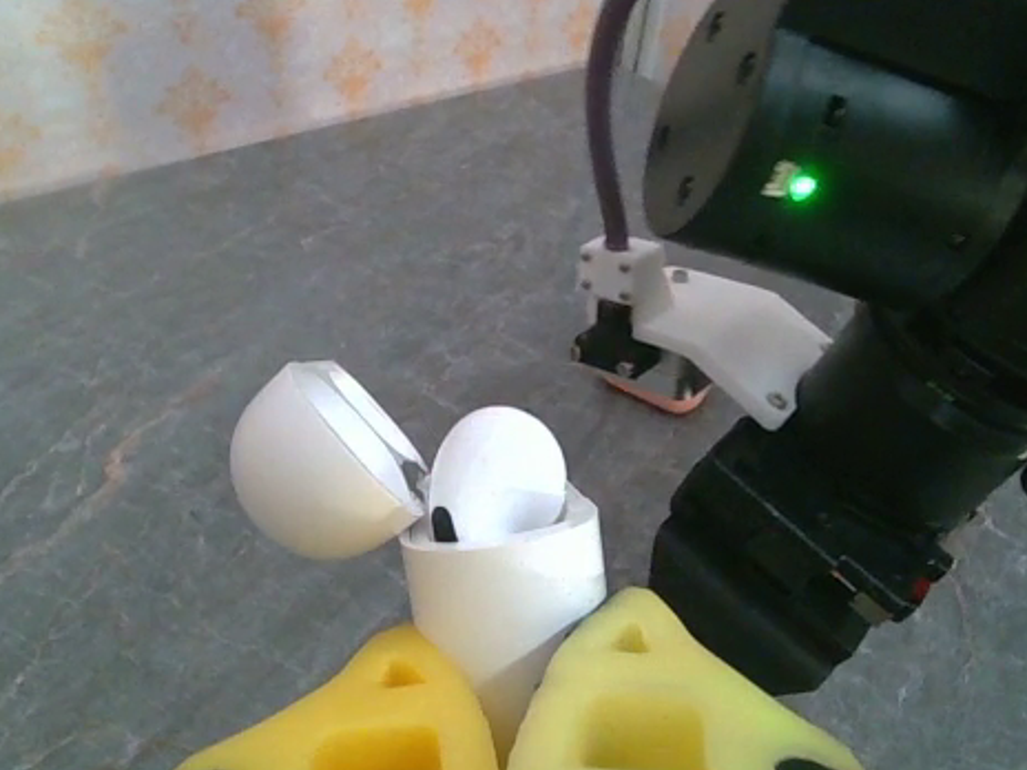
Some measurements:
The breadth of the lid seen at (328, 476) is about 1.9 cm.
The distance between the lens and the lid seen at (328, 476) is 8.3 cm.
Taking depth into account, the lid seen at (328, 476) and the white earbud seen at (501, 470) are 1.8 cm apart.
By my estimate, the white earbud seen at (501, 470) is 8.9 cm from the camera.
